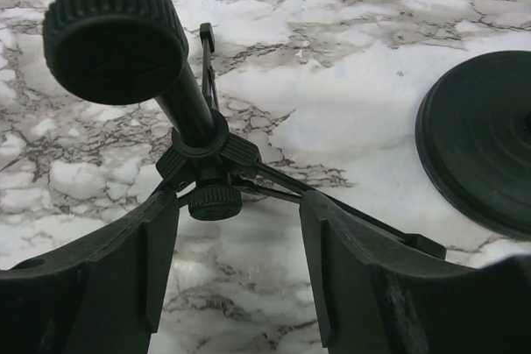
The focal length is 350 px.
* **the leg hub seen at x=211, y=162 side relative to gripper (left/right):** Left
